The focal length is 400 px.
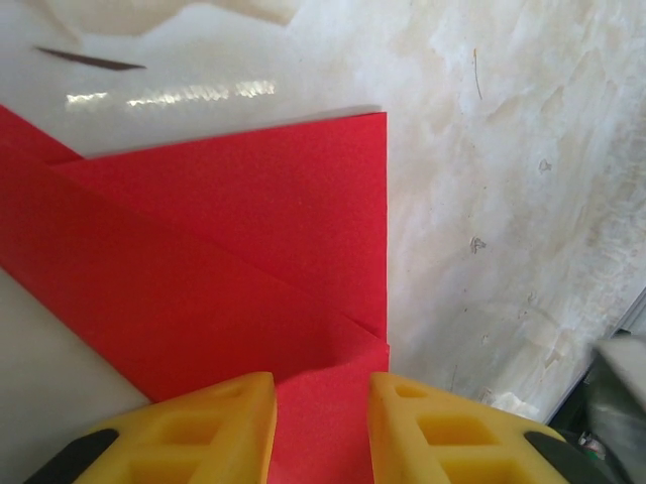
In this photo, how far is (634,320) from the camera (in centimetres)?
47.5

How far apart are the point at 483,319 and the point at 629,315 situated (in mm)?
394

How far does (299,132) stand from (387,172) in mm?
31

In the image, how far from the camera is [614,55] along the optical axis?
0.587 feet

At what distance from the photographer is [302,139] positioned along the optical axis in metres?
0.078

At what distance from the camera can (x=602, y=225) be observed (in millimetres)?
250

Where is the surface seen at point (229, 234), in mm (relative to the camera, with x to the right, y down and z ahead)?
(-16, -2, 74)

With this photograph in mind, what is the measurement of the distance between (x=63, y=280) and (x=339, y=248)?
5.6 cm

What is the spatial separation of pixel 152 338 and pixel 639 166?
1.086 feet

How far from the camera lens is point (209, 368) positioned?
0.080 m

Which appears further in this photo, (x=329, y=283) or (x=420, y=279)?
(x=420, y=279)

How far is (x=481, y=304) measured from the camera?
6.33 inches

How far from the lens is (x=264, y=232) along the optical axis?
79 mm

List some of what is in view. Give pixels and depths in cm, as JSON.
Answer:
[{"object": "pale marbled table", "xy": [505, 202], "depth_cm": 14.8}]

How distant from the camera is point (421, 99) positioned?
0.327ft

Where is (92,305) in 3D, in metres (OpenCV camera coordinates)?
(-0.035, 0.009, 0.062)

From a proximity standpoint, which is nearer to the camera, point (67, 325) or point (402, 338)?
point (67, 325)

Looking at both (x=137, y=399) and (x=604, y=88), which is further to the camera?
(x=604, y=88)
